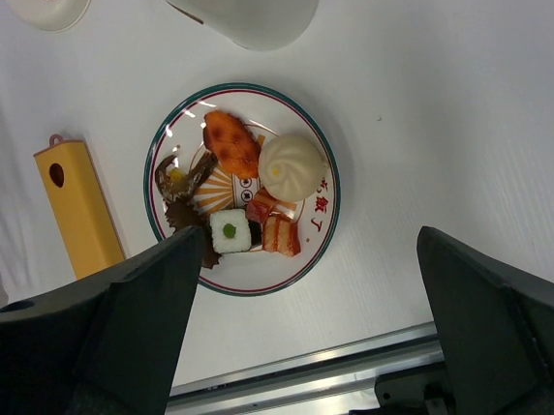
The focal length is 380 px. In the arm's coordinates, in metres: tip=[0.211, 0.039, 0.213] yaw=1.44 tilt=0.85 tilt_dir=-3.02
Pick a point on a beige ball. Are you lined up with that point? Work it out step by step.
Beige ball: pixel (295, 168)
Spot straight below the gripper: (375, 195)
Offset right in the image ≈ -0.059 m
Offset up in the image ≈ 0.025 m
Image right, in the arm's axes = (cos(yaw), sin(yaw)) = (cos(1.44), sin(1.44)) = (0.130, 0.991)
Image up, in the arm's axes = (-sin(yaw), cos(yaw)) = (-0.991, 0.130)
Move = offset right × image right + offset up × image up = -0.059 × (0.130, 0.991) + 0.025 × (-0.991, 0.130) = (-0.032, -0.055) m
New position = tip + move = (0.211, 0.039) + (-0.032, -0.055) = (0.179, -0.016) m
Distance to move = √((-0.032)² + (-0.055)²) = 0.064 m
Lined up (within 0.02 m)? 0.064 ≥ 0.02, so no
